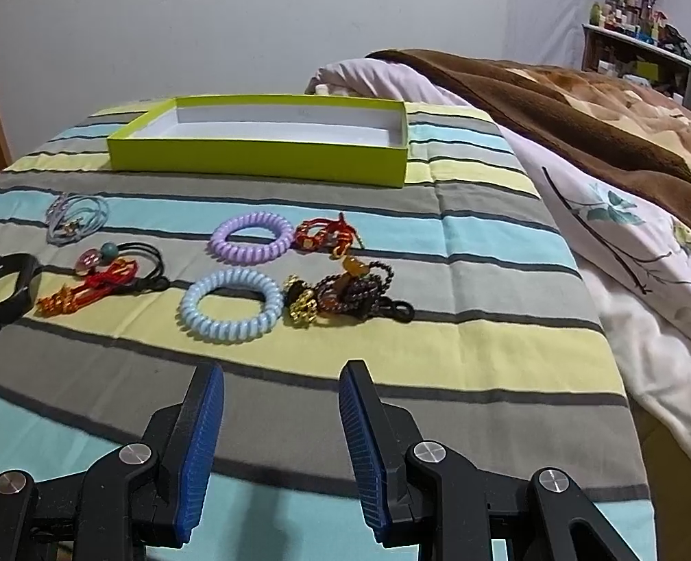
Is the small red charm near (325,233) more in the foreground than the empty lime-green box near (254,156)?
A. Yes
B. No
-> A.
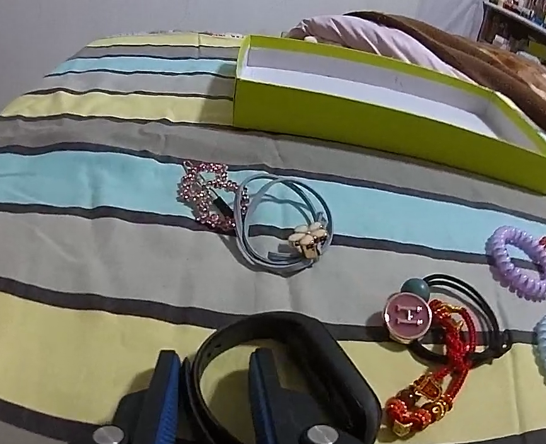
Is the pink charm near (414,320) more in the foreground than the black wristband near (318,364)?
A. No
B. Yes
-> A.
